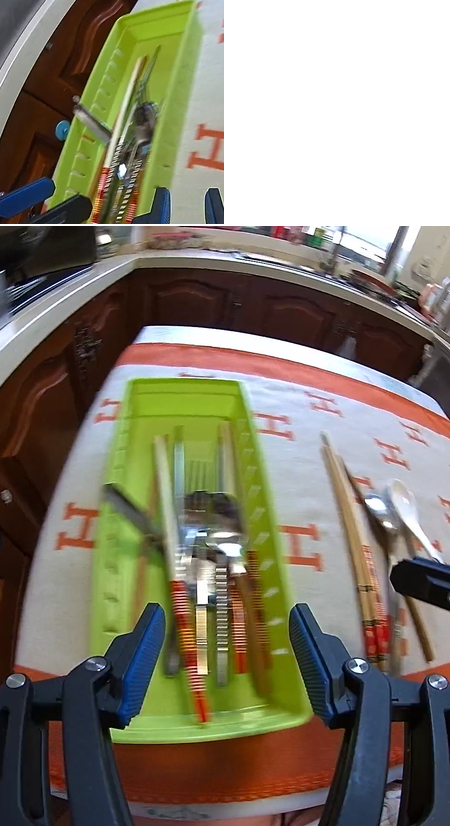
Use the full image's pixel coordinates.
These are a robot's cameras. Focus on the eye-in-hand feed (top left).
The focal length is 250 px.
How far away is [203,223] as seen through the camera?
17.9 centimetres

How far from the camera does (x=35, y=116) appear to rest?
0.440m

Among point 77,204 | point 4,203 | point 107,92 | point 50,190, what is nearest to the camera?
point 77,204

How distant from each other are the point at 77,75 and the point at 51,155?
16.9 cm

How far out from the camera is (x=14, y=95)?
15.24 inches

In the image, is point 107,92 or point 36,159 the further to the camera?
point 36,159

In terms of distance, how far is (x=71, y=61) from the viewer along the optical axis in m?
0.496

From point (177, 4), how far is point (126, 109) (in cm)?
14.0

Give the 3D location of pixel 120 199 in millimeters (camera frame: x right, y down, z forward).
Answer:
(5, 82, 223)

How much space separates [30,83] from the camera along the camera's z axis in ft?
1.404

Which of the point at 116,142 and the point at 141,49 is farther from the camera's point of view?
the point at 141,49

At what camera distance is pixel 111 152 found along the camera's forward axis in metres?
0.249

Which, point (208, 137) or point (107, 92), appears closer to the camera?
point (208, 137)

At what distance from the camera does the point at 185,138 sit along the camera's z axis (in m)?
0.228

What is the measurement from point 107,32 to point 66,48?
12.3 centimetres

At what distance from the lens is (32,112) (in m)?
0.436

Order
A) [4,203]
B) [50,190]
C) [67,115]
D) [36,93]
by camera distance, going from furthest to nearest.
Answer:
[67,115]
[36,93]
[50,190]
[4,203]

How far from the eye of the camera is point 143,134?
0.754 feet

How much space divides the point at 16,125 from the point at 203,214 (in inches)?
13.49

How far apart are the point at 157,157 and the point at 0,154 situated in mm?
306

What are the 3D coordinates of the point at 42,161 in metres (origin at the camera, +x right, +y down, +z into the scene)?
(-0.139, 0.091, 0.460)

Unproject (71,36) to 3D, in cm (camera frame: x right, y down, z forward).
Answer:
(-8.9, -15.3, 48.5)

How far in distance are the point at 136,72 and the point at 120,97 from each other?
38mm
